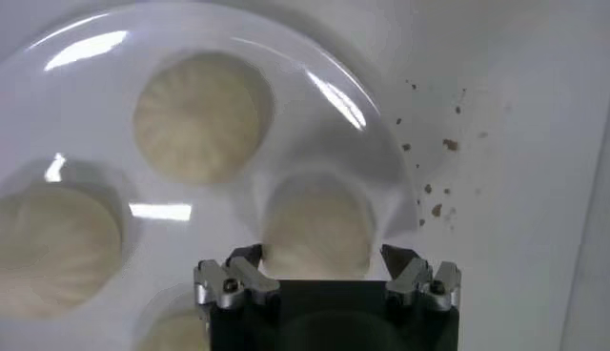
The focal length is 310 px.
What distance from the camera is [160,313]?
0.759ft

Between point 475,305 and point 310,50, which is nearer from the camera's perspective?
point 310,50

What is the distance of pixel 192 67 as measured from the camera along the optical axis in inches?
8.21

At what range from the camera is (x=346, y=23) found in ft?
0.781

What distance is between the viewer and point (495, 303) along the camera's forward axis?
0.904 ft

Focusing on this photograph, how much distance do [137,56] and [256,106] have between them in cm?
8.5

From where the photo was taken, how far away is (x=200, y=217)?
0.754 ft

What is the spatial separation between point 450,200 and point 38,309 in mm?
309

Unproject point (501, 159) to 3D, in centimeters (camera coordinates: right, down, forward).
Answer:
(16.6, -1.5, 26.6)

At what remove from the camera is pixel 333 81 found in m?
0.226

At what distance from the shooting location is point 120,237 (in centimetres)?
22.1

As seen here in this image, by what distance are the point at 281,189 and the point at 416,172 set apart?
0.112 metres

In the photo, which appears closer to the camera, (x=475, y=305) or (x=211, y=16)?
(x=211, y=16)

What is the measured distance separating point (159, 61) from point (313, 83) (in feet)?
0.347

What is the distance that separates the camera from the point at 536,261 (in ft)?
0.913

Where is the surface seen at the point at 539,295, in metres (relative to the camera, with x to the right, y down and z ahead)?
(0.211, 0.108, 0.281)

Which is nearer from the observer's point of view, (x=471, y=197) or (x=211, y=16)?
(x=211, y=16)
